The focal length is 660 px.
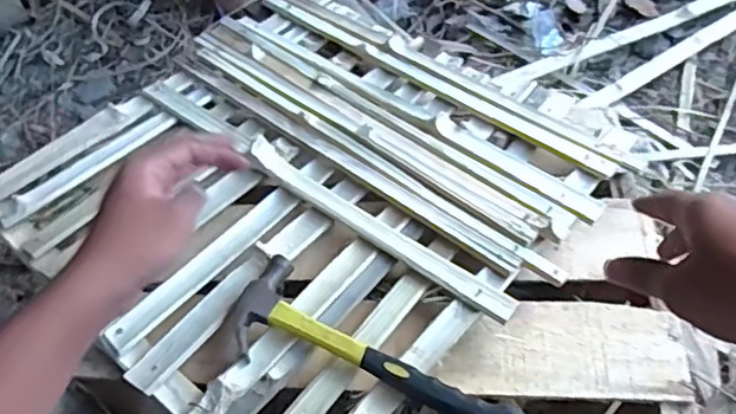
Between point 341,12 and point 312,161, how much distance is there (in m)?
0.272

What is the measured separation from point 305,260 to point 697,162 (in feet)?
2.397

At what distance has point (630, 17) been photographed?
1.223 metres

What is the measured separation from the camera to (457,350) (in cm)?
57.7

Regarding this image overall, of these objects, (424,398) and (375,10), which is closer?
(424,398)

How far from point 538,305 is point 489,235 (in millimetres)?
79

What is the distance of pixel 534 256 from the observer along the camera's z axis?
59.5 cm

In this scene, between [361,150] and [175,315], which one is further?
[361,150]

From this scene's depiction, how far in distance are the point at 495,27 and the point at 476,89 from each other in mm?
553

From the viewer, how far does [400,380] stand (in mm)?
530

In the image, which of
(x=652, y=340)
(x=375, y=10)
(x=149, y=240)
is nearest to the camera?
(x=149, y=240)

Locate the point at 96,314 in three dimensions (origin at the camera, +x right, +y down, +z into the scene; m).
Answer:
(-0.174, 0.069, 0.416)

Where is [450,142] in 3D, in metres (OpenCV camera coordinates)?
(0.085, -0.066, 0.685)

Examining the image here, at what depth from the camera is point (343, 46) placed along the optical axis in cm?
82.8

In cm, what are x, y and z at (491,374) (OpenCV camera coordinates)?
(10.9, 14.7, 57.2)

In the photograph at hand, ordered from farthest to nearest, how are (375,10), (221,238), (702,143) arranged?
(375,10)
(702,143)
(221,238)

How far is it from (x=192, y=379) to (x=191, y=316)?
56mm

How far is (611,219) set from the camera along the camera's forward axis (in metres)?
0.648

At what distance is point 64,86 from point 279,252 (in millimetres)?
792

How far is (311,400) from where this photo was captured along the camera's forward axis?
54.0 centimetres

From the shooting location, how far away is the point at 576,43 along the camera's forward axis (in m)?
1.201

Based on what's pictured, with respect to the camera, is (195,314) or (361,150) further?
(361,150)

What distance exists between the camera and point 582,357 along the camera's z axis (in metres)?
0.575
